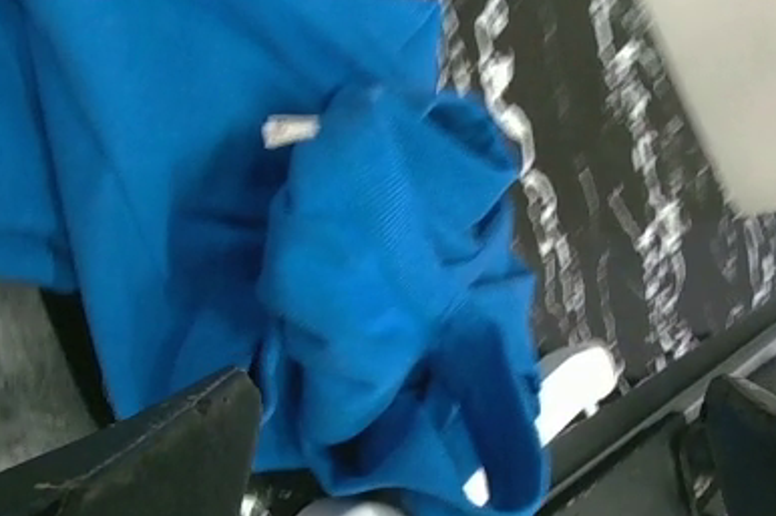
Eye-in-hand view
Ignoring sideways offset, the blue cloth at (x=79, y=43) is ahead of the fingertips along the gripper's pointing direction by 112 mm.
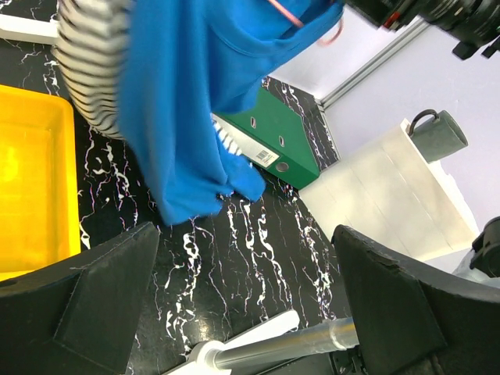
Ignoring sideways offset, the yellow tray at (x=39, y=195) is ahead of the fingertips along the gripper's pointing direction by 169 mm.
